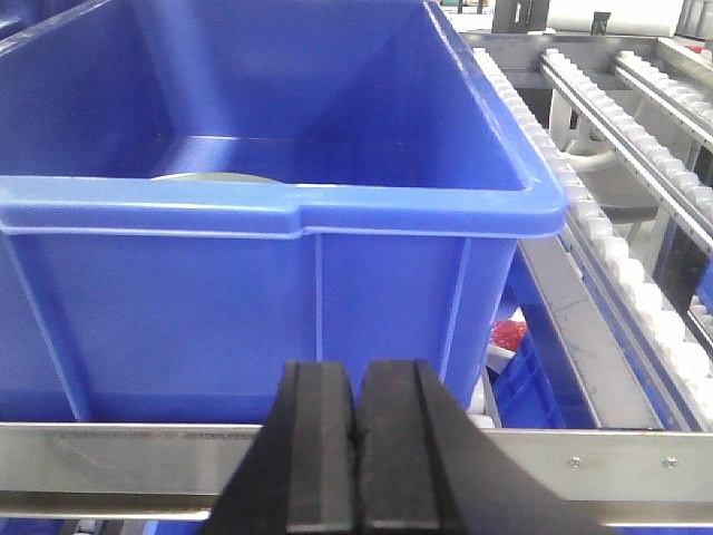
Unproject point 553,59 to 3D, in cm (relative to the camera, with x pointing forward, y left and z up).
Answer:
(111.5, -39.8, 38.2)

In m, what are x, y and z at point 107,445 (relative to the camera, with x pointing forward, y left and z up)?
(0.321, 0.144, -0.114)

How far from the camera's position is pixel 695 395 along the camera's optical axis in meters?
0.362

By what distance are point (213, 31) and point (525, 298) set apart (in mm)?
455

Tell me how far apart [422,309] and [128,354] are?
154mm

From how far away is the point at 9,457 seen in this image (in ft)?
1.035

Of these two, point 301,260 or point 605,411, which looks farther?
point 605,411

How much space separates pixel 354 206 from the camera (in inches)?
9.02

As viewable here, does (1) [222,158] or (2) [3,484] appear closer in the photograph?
(2) [3,484]

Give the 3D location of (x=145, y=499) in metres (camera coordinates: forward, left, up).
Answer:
(0.353, 0.135, -0.161)

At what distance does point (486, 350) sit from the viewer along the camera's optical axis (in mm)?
296

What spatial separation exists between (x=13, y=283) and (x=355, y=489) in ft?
0.786

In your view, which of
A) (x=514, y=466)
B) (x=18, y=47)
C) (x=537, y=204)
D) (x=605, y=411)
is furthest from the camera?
(x=18, y=47)

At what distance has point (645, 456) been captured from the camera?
33.4cm

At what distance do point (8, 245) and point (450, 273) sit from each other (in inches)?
7.74

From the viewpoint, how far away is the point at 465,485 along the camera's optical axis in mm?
72

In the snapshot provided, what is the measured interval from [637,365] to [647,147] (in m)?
0.438

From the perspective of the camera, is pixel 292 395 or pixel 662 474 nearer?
pixel 292 395

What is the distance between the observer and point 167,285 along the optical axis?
10.22 inches

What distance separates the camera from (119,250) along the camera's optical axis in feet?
0.807

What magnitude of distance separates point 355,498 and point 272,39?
626 mm

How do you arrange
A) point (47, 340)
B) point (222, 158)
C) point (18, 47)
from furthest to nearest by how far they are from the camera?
point (222, 158) → point (18, 47) → point (47, 340)

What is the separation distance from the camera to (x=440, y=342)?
28.8cm
